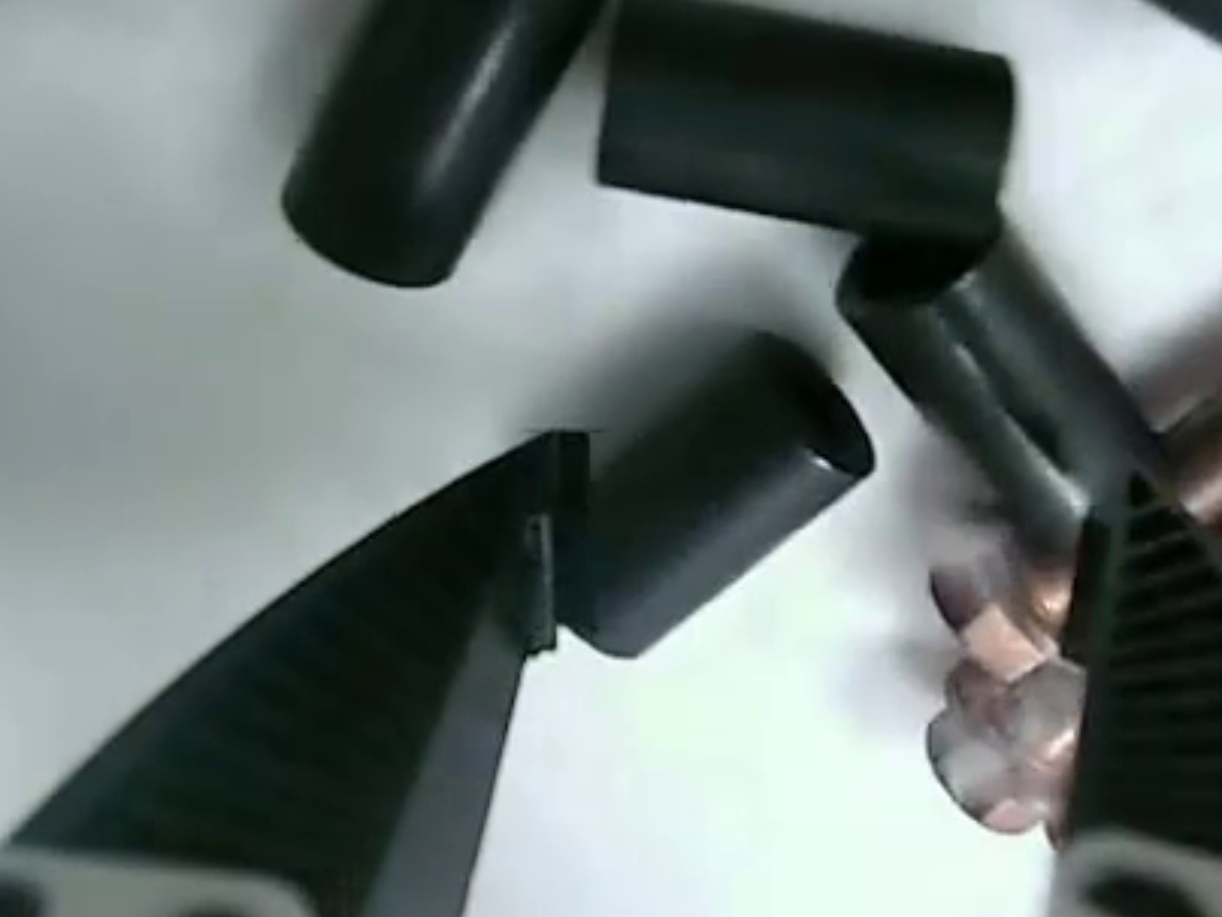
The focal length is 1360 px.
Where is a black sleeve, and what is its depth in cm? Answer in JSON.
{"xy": [715, 485], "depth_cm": 13.2}
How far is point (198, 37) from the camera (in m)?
0.122
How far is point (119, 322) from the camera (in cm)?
13.8
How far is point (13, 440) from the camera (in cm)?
14.6
